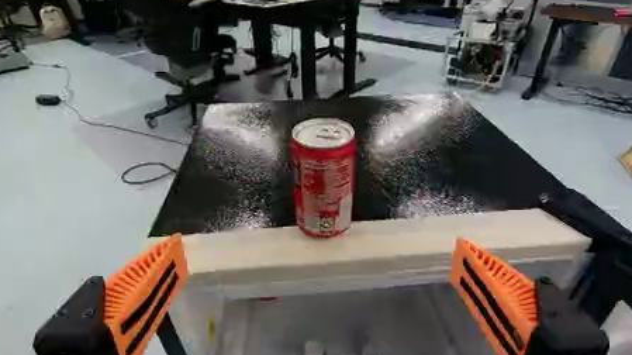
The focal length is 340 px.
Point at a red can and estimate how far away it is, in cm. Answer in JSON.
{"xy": [323, 142], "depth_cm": 27.4}
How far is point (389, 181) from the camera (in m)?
0.410
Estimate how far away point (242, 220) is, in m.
0.353
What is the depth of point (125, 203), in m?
1.612
